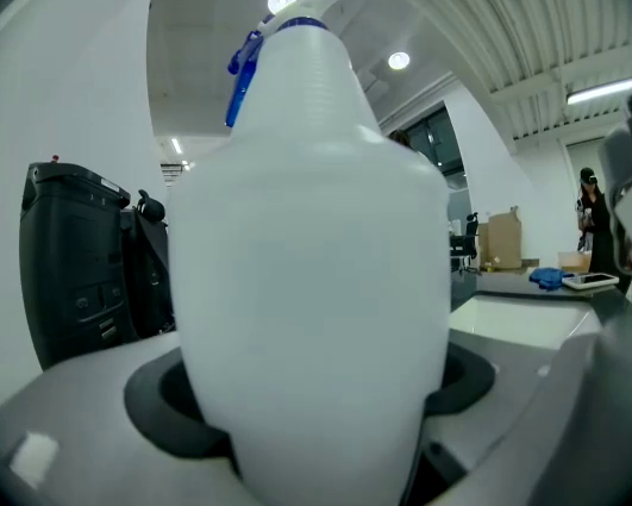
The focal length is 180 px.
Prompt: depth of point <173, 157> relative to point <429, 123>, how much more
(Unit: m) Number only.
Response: 1.25

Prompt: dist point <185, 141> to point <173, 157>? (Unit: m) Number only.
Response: 1.05

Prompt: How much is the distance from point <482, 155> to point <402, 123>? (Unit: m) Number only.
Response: 2.49

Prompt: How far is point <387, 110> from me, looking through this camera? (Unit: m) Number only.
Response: 4.08

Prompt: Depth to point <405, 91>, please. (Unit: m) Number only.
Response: 3.45

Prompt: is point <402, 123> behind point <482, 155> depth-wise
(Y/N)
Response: Y

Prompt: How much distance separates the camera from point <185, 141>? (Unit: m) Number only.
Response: 4.59

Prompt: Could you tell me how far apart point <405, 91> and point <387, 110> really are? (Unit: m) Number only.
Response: 0.76

